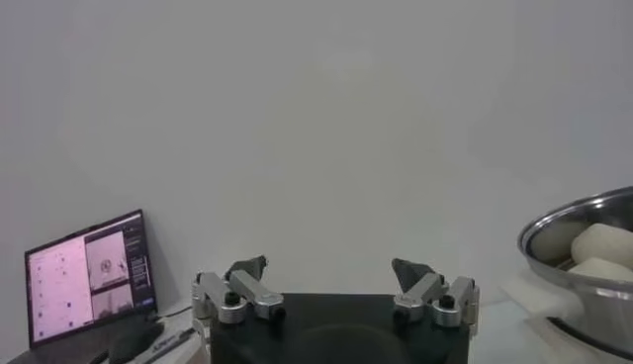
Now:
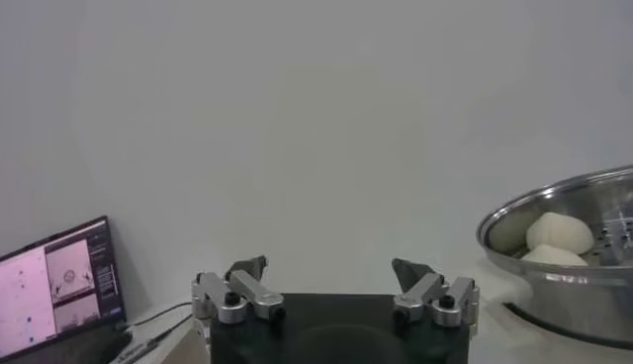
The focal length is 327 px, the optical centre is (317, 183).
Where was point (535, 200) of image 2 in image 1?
[582, 210]
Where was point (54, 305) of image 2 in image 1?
[92, 292]
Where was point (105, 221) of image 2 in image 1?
[140, 214]
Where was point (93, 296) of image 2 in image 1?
[127, 286]
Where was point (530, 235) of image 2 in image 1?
[576, 247]
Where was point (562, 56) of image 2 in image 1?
[615, 58]
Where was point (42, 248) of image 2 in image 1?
[82, 238]
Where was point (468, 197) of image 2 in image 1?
[504, 203]
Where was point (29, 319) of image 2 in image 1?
[69, 305]
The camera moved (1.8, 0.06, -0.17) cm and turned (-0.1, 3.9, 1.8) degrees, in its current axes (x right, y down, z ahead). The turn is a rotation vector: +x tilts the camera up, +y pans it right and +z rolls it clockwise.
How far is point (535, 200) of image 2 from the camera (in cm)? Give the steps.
In image 1: (582, 210)
Lens distortion: small
With the camera's turn undone = (582, 210) rotated by (0.1, -3.9, -1.8) degrees = (548, 201)
Disparity in x = 548 - 535 = 13 px
Pixels from centre = 548 - 317 = 231 px
Depth = (focal length * move right - pixels from centre * move ahead) / disparity = (327 * 1.8 - 231 * (-0.17)) / 13 = (588.6 - (-39.27)) / 13 = 627.87 / 13 = 48.3 cm
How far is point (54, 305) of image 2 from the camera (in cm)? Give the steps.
In image 1: (92, 292)
Lens distortion: small
With the camera's turn undone = (92, 292) rotated by (0.1, -3.9, -1.8) degrees = (61, 305)
Disparity in x = 61 - 54 = 7 px, too small to triangulate
Depth by eye: about 79.2 cm
